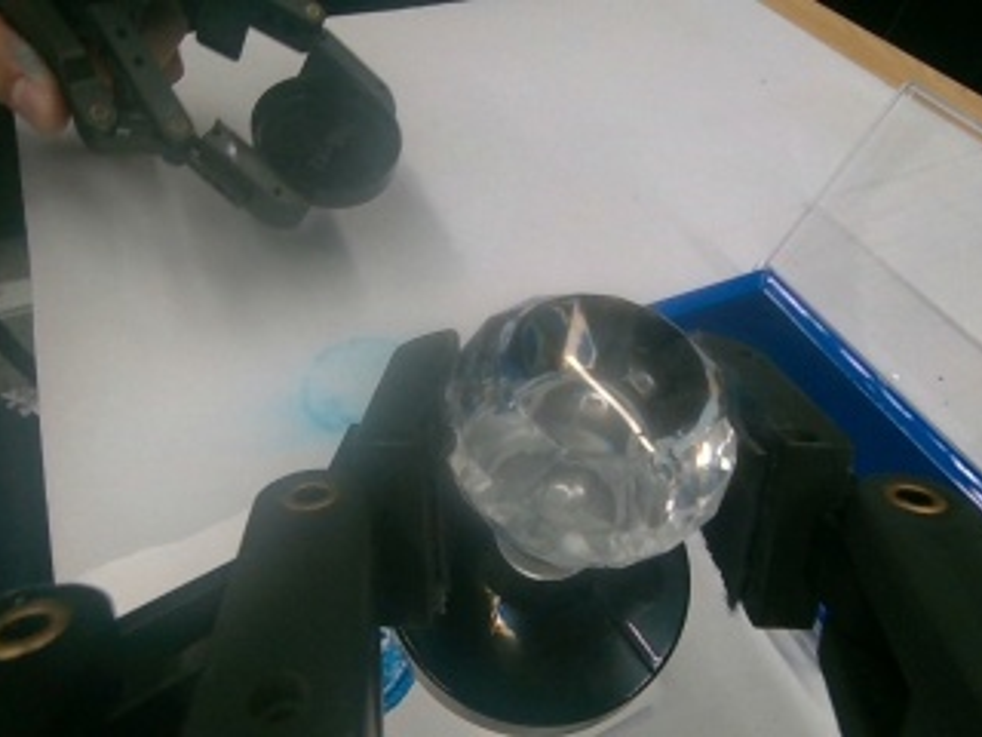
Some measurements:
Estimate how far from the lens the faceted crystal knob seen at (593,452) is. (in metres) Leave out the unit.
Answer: 0.080
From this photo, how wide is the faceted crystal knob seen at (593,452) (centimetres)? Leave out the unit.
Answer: 3.4
